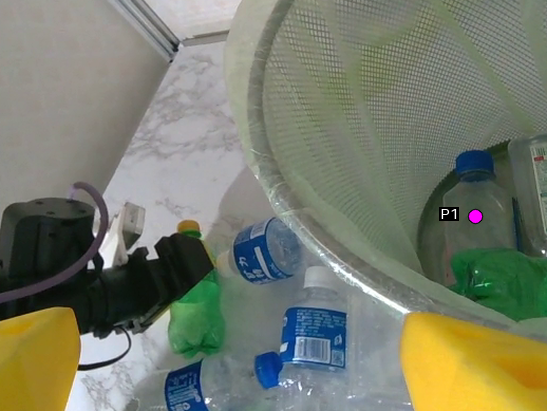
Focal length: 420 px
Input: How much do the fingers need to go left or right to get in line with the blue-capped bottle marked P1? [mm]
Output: Right 197 mm
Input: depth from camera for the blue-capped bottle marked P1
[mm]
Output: 346 mm
